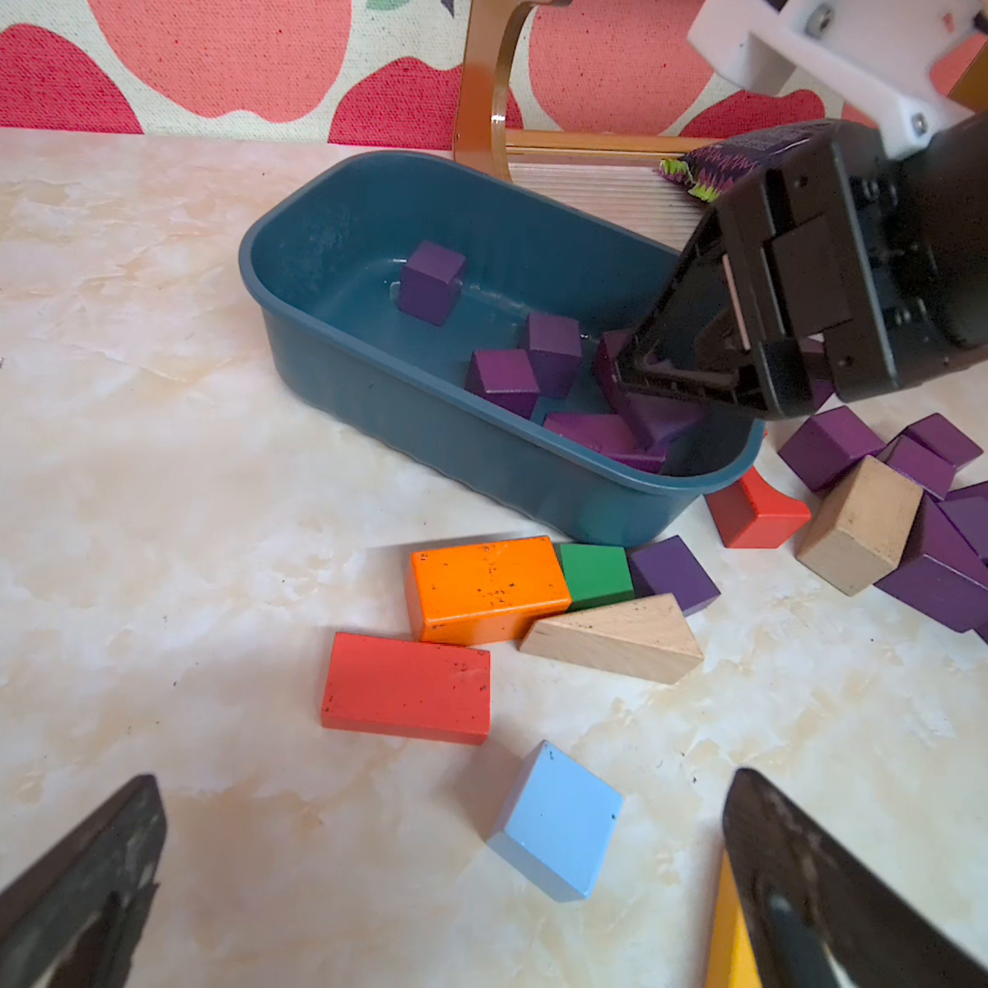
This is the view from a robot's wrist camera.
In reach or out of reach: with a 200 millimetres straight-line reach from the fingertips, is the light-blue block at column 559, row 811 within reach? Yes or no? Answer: Yes
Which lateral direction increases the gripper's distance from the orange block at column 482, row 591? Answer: Left
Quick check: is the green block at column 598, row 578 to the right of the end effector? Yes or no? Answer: Yes
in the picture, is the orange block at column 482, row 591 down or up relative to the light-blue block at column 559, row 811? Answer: Up
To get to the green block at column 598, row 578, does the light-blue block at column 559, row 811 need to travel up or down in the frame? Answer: Up
